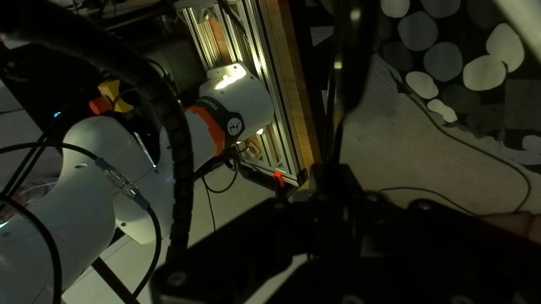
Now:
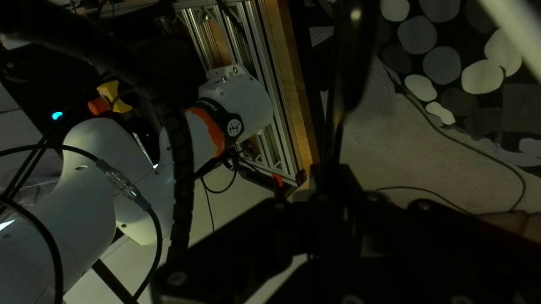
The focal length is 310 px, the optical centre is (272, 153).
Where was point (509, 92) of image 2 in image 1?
[511, 88]
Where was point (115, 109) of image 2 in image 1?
[116, 108]
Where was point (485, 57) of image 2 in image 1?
[487, 53]
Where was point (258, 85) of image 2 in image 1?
[259, 84]
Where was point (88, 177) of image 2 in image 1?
[88, 175]
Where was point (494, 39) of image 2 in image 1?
[496, 35]
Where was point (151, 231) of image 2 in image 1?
[151, 230]
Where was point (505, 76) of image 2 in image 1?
[508, 71]
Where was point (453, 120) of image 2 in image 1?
[455, 118]
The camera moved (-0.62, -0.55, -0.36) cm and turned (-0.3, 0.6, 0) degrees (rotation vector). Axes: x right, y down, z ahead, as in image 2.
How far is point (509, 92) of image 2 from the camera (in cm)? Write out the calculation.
Match in image 1: (511, 88)
Lens distortion: small
Corrected for the turn = (511, 88) rotated by (0.3, -0.6, 0) degrees = (506, 87)
Disparity in y = 87 - 92 = -5 px, too small to triangulate
Estimated depth ~ 39.6 cm
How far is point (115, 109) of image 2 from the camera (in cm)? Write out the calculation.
Match in image 1: (116, 108)
Lens distortion: small
Corrected for the turn = (116, 108) rotated by (0.3, -0.6, 0) degrees = (112, 106)
Disparity in x = 112 - 115 = -3 px, too small to triangulate
Estimated depth ~ 78.4 cm
